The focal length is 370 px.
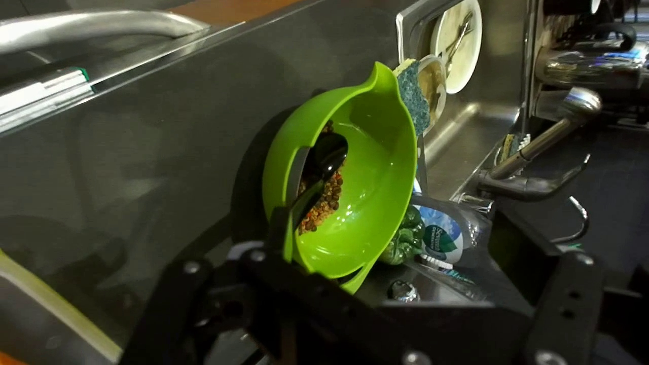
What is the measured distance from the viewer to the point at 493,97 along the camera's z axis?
100.4 cm

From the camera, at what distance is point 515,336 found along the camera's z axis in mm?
86

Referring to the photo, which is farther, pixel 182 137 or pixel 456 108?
pixel 456 108

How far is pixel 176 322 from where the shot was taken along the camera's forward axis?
87 mm

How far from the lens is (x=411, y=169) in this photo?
0.42 meters

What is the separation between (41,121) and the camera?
23.2cm

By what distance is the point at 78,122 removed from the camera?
9.70 inches

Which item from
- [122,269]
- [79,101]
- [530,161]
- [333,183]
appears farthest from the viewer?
[530,161]

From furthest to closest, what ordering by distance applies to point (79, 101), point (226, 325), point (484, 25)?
point (484, 25) > point (79, 101) > point (226, 325)

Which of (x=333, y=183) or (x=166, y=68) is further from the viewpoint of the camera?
(x=333, y=183)

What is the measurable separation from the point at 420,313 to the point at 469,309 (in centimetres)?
1.3

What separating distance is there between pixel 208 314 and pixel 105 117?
209mm

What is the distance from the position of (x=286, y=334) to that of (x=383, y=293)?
0.38m

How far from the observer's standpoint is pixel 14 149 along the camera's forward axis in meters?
0.23

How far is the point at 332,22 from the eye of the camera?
0.39 metres

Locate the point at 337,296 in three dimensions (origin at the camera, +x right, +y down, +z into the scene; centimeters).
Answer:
(0.3, 2.8, 9.0)

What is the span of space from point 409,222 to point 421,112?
172 millimetres

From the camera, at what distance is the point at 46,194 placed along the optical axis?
243 millimetres

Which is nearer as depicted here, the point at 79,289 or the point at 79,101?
the point at 79,101

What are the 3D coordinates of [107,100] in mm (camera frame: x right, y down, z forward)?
(-149, -56, 256)

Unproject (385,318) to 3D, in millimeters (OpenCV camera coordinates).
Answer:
(13, 30, 81)

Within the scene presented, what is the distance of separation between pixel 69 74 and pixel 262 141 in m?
0.16

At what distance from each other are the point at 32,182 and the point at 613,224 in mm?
969
